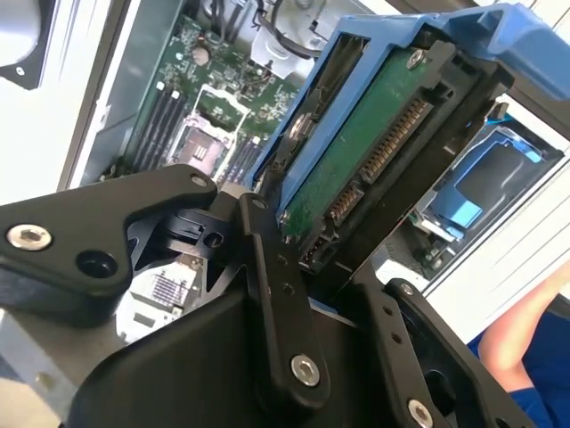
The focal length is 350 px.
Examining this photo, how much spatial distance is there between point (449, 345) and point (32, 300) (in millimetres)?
102

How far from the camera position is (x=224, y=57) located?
44.2 centimetres

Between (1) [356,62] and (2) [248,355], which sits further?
(1) [356,62]

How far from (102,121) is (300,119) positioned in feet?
0.856

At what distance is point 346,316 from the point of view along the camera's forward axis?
0.354 feet

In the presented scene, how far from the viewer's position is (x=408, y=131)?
0.093 metres

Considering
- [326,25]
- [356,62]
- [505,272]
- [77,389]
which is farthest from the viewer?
[505,272]

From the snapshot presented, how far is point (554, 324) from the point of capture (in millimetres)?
993

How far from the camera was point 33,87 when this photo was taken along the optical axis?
0.490m

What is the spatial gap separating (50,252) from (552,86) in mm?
106

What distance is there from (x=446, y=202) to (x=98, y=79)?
0.372m

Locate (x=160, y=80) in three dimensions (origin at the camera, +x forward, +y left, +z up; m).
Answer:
(0.455, 0.159, 0.170)

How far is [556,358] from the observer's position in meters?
0.919

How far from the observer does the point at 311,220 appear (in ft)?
0.369

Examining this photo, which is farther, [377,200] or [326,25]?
[326,25]

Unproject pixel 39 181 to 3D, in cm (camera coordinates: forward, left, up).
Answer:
(55.4, 38.6, 4.9)

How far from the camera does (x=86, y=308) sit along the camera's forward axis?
63mm

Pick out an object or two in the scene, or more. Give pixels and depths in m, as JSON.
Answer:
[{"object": "blue-bracketed silver metal disk", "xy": [392, 134], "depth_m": 0.095}]
